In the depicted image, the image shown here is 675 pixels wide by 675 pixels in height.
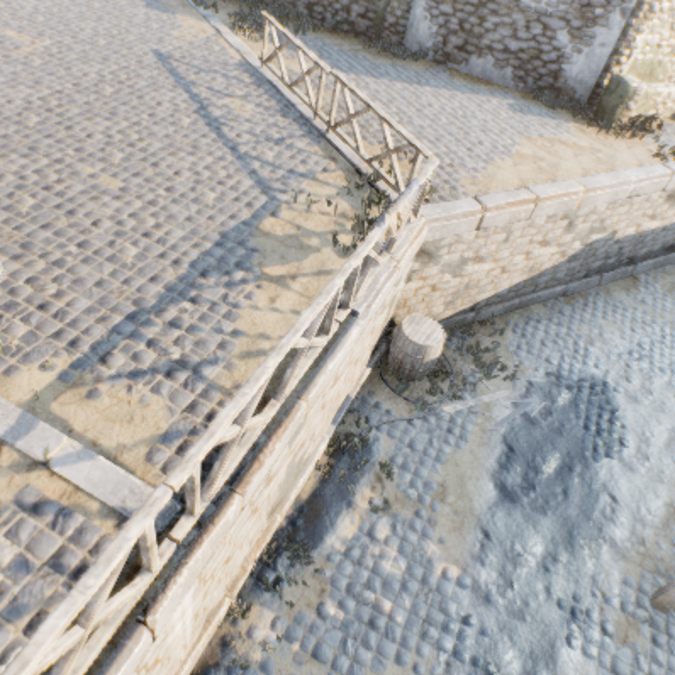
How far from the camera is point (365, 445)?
10.1m

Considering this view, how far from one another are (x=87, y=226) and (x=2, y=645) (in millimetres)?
5748

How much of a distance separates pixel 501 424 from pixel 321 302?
6.56 m

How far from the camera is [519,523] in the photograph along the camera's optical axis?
9700 millimetres

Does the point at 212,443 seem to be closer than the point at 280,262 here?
Yes

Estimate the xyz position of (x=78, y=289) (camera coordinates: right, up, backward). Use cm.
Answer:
(-349, 66, -716)

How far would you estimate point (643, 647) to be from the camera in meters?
8.62

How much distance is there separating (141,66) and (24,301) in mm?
8172

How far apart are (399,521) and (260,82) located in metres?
10.4

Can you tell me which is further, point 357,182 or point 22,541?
point 357,182

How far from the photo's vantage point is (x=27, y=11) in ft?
45.0

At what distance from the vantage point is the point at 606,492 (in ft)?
34.4

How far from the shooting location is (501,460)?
34.7 feet

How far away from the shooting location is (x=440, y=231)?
10077 millimetres

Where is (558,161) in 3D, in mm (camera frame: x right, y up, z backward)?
(5071, 4061, -12651)

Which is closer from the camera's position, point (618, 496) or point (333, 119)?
point (618, 496)

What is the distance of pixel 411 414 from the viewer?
10.9m

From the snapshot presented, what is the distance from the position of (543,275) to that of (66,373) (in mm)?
11172

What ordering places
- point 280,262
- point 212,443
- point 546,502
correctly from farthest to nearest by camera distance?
point 546,502
point 280,262
point 212,443

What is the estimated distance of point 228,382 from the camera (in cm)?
653

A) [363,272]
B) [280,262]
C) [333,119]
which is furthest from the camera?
[333,119]

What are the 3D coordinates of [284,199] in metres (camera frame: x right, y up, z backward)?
(-0.97, 2.47, -9.57)

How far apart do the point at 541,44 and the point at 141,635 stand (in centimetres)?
1625
